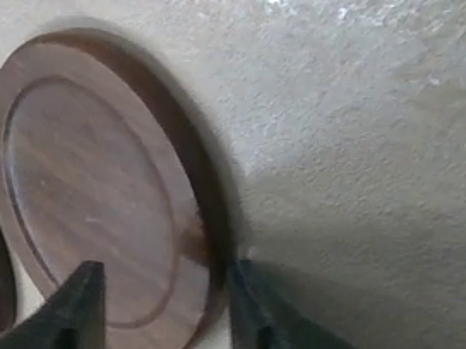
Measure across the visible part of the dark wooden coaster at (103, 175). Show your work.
Physical size ≈ 8.4 cm
Edges: (30, 41), (183, 347)
Size in pixels = √((183 - 30)² + (347 - 41)²) = 342 px
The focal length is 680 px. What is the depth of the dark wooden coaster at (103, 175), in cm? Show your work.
Distance = focal length × physical size / size in pixels = 680 × 8.4 / 342 = 16.7 cm
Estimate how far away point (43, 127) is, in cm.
17.7
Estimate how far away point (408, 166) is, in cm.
11.5
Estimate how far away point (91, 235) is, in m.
0.18
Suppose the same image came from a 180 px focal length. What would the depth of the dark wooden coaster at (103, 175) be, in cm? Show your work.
Distance = focal length × physical size / size in pixels = 180 × 8.4 / 342 = 4.4 cm
